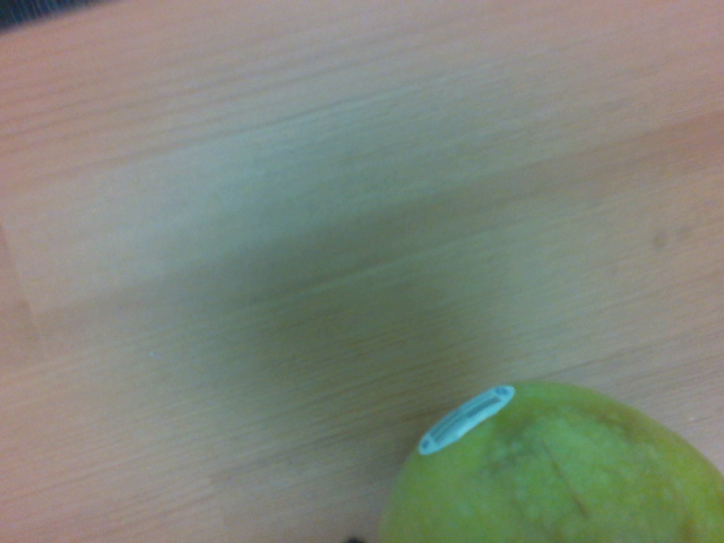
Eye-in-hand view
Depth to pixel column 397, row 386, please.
roughly 19.0 cm
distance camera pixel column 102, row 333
roughly 18.7 cm
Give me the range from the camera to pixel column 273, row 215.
roughly 18.4 cm
